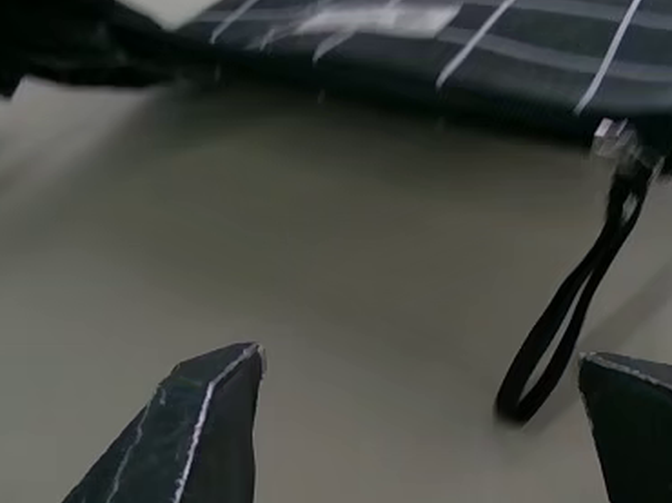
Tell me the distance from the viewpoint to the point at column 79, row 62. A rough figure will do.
269 mm
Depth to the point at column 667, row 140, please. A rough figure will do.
177 mm
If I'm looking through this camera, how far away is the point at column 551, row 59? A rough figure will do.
214 mm
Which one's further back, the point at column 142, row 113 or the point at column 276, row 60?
the point at column 142, row 113
